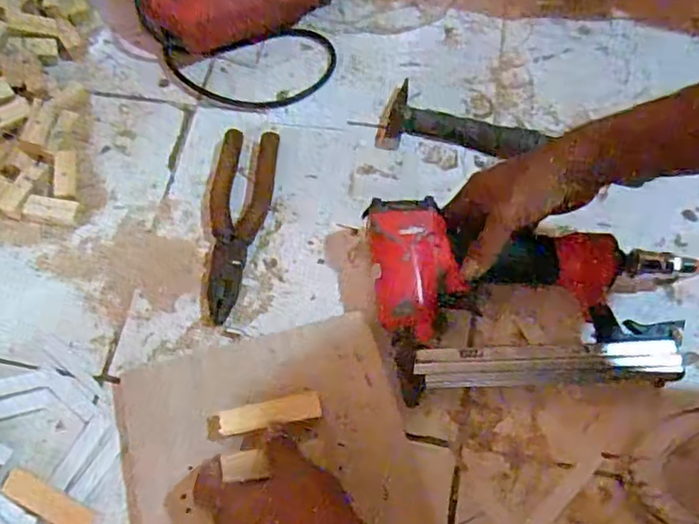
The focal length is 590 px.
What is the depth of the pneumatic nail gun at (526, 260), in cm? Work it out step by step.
Edge pixels: (373, 302), (698, 271)
True size across the line of sight ≈ 26.5 cm
Size in the image = √((698 - 373)² + (302 - 271)²) = 326 px
Depth = focal length · true size / size in the image = 590 · 26.5 / 326 = 48.0 cm
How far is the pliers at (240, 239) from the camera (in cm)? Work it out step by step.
Edge pixels: (242, 133), (210, 324)
True size across the line of sight ≈ 18.0 cm
Size in the image = √((242 - 210)² + (324 - 133)²) = 194 px
Depth = focal length · true size / size in the image = 590 · 18.0 / 194 = 54.7 cm
